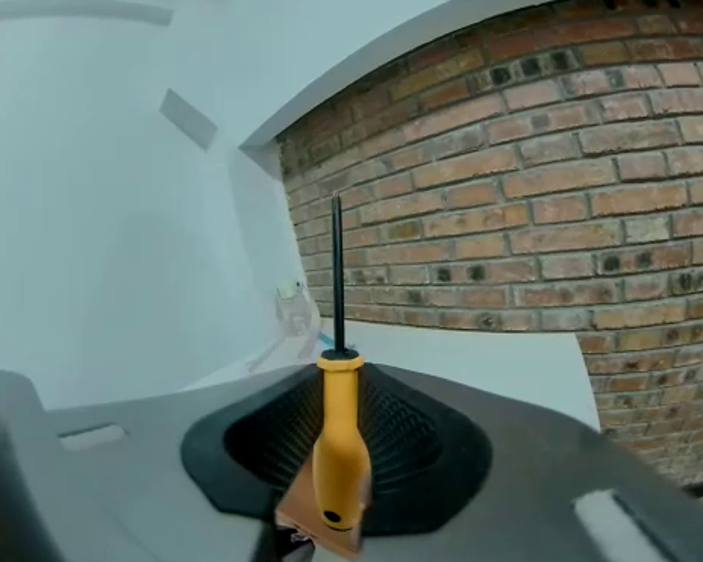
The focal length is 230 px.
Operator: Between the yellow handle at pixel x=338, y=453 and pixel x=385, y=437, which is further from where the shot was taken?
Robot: the yellow handle at pixel x=338, y=453
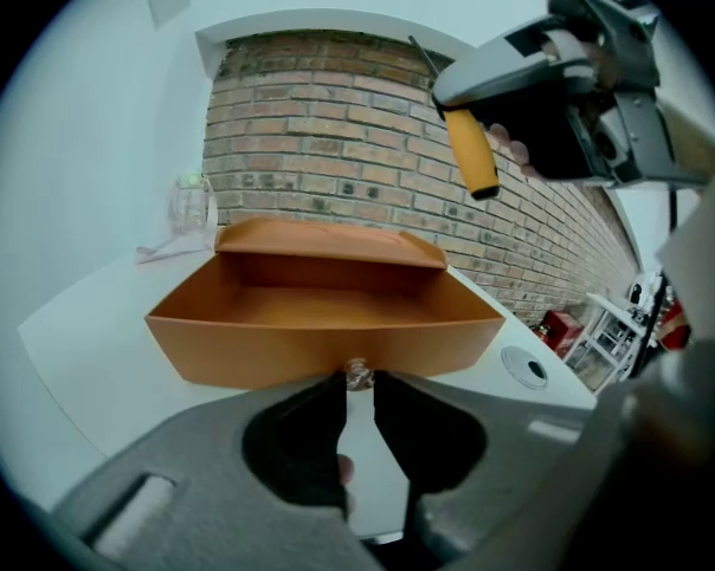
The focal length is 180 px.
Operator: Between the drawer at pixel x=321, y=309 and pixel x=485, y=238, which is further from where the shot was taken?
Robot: pixel x=485, y=238
